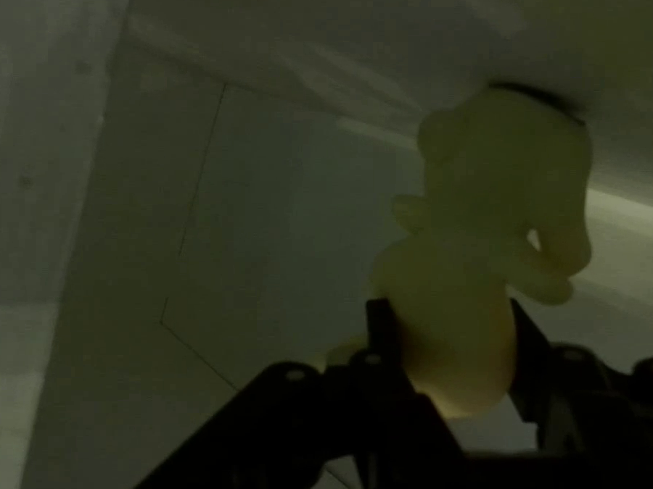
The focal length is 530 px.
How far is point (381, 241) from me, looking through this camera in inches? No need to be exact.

19 inches.

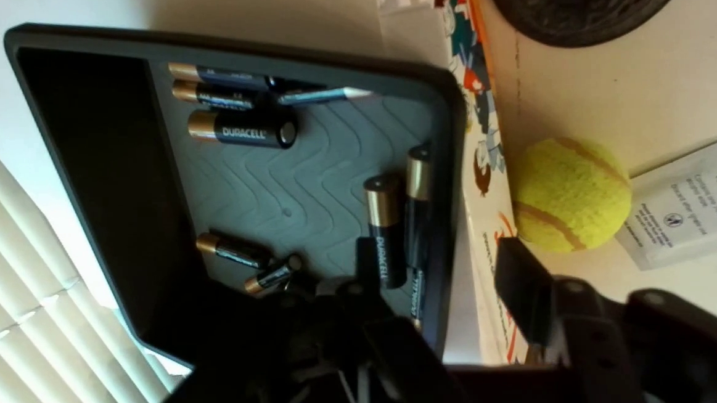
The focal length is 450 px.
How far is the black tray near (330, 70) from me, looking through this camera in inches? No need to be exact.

4 inches.

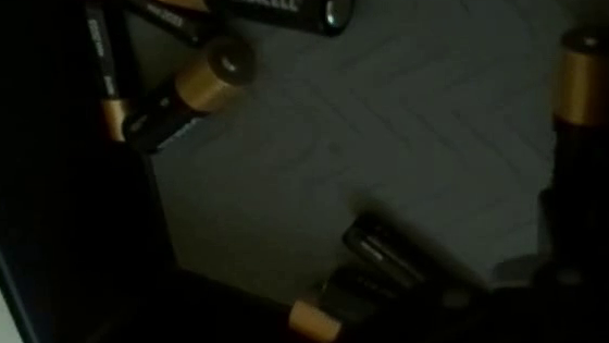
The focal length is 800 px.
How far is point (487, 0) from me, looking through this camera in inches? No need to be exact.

6 inches.

